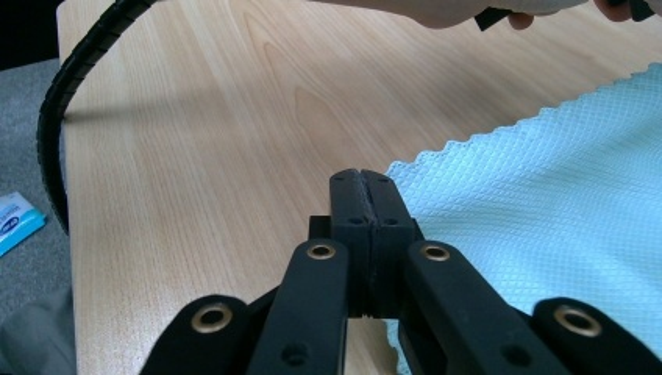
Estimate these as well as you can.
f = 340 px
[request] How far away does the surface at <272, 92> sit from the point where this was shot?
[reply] 8.8 in
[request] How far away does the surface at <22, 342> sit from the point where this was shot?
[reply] 7.3 in
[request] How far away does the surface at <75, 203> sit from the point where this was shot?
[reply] 6.7 in
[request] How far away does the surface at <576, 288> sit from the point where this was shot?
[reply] 5.8 in
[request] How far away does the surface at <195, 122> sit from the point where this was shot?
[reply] 8.1 in
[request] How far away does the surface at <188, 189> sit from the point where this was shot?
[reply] 6.9 in
